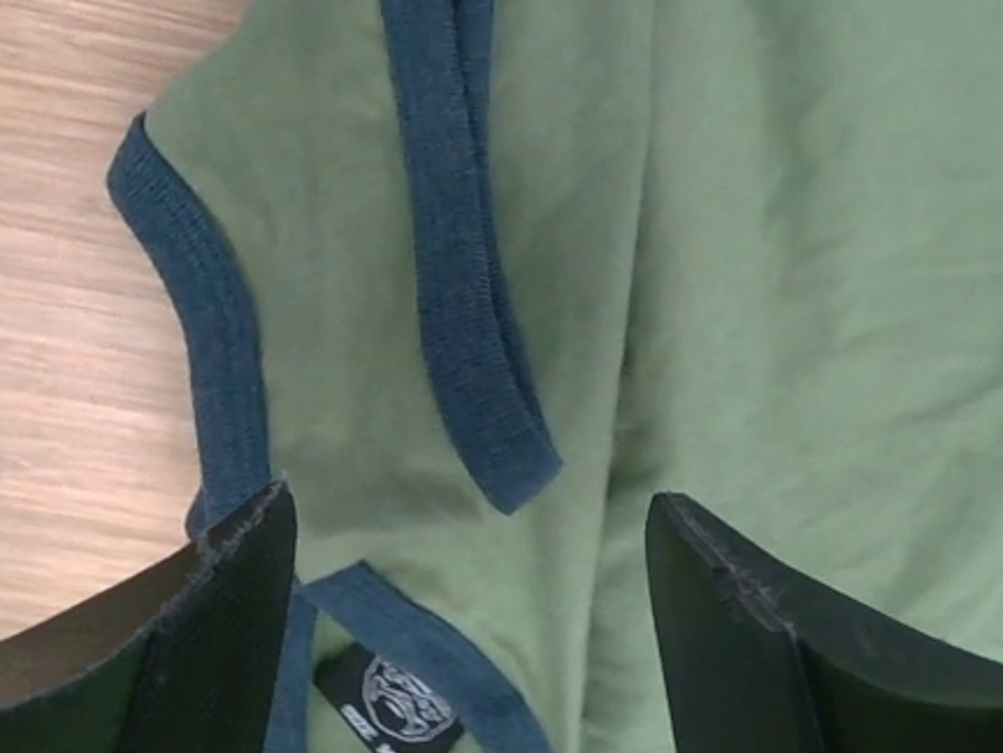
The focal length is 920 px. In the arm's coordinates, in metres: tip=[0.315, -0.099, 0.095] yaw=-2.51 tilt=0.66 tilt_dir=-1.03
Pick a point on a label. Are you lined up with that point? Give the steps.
Label: at (391, 710)
Spot straight below the gripper: (465, 436)
Error right in the image ≈ -0.019 m
Error up in the image ≈ -0.083 m
Image right, in the arm's axes = (cos(yaw), sin(yaw)) = (cos(-2.51), sin(-2.51)) = (-0.807, -0.590)
Image up, in the arm's axes = (-sin(yaw), cos(yaw)) = (0.590, -0.807)
Move = error right × image right + error up × image up = -0.019 × (-0.807, -0.590) + (-0.083) × (0.590, -0.807) = (-0.034, 0.078) m
Goal = tip + move = (0.315, -0.099) + (-0.034, 0.078) = (0.281, -0.021) m
Distance to move = √((-0.034)² + 0.078²) = 0.085 m
Lined up (within 0.02 m)? 0.085 ≥ 0.02, so no
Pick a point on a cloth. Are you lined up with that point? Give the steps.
Cloth: at (771, 175)
Spot straight below the gripper: (465, 436)
Error right in the image ≈ 0.076 m
Error up in the image ≈ 0.055 m
Image right, in the arm's axes = (cos(yaw), sin(yaw)) = (cos(-2.51), sin(-2.51)) = (-0.807, -0.590)
Image up, in the arm's axes = (-sin(yaw), cos(yaw)) = (0.590, -0.807)
Move = error right × image right + error up × image up = 0.076 × (-0.807, -0.590) + 0.055 × (0.590, -0.807) = (-0.029, -0.089) m
Goal = tip + move = (0.315, -0.099) + (-0.029, -0.089) = (0.286, -0.188) m
Distance to move = √((-0.029)² + (-0.089)²) = 0.094 m
Lined up (within 0.02 m)? 0.094 ≥ 0.02, so no
